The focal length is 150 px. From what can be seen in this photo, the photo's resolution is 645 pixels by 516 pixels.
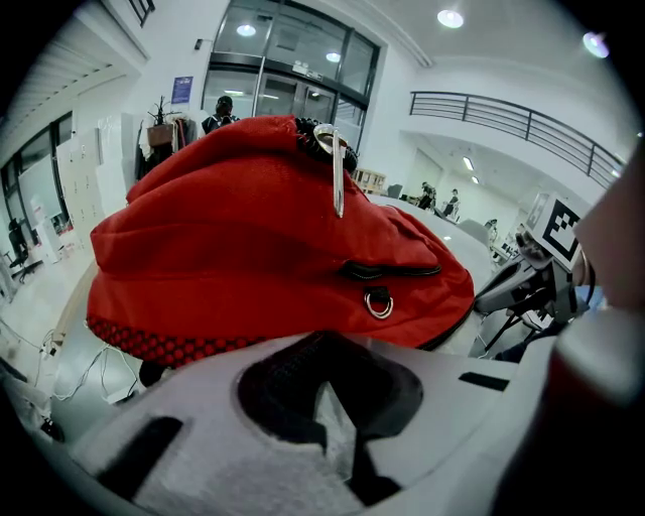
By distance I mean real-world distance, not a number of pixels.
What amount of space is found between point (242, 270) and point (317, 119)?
12.365ft

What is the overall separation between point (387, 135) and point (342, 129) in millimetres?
1233

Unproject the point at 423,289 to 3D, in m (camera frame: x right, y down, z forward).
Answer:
(0.121, 0.038, 0.161)

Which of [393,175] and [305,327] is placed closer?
[305,327]

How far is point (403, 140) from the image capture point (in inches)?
134.33

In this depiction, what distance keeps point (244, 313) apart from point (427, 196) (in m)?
5.894

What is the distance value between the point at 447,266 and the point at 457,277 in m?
0.023

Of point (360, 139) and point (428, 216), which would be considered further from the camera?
point (360, 139)

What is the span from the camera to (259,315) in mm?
88

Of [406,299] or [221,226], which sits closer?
[221,226]

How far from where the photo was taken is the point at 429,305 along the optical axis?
147 millimetres

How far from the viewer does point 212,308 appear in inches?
3.28

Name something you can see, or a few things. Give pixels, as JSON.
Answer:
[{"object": "backpack", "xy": [273, 233]}]

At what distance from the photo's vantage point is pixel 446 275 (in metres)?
0.190

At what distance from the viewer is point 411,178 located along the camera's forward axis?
447.4 cm

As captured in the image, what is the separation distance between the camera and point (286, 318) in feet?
0.297

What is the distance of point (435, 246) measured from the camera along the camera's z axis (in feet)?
0.733

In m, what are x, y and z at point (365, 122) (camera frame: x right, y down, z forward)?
(1.033, -3.282, 2.896)
